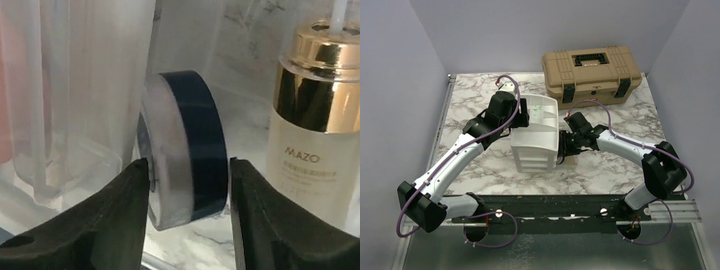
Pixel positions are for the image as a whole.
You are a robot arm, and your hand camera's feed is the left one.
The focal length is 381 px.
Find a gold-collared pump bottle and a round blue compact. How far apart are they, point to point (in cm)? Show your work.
Gold-collared pump bottle: pixel (319, 125), depth ≈ 13.1 cm
Round blue compact: pixel (195, 129), depth ≈ 13.4 cm
Offset in the image plane ≈ 4.3 cm
Depth offset = 13.4 − 13.1 = 0.3 cm
Straight-line distance = √(offset in the image plane² + depth offset²) = √(4.3² + 0.3²) = 4.3 cm
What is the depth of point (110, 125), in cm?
12.6
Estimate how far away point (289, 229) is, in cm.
7.8
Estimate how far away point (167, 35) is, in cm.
18.8
